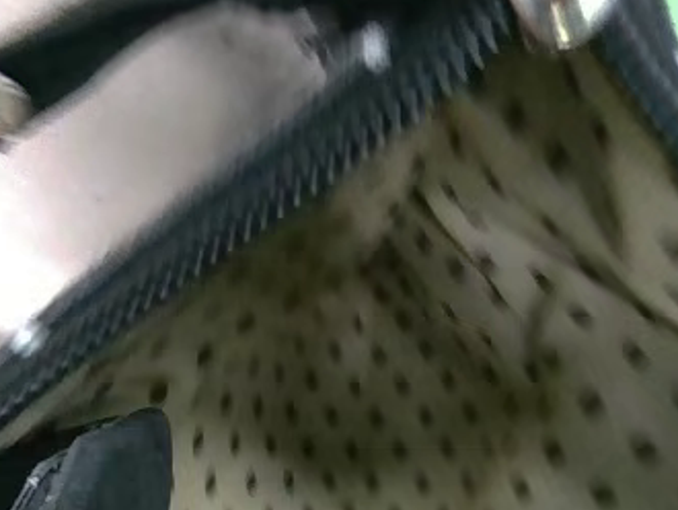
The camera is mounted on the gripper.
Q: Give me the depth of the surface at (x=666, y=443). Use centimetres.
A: About 10 centimetres from the camera.
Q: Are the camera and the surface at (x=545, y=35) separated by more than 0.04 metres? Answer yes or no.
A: yes
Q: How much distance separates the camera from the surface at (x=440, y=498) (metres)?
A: Somewhere near 0.13 metres.
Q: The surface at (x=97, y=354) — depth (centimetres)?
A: The depth is 7 centimetres.
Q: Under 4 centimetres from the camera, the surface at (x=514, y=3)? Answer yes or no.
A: no
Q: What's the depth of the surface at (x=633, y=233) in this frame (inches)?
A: Depth: 3 inches.
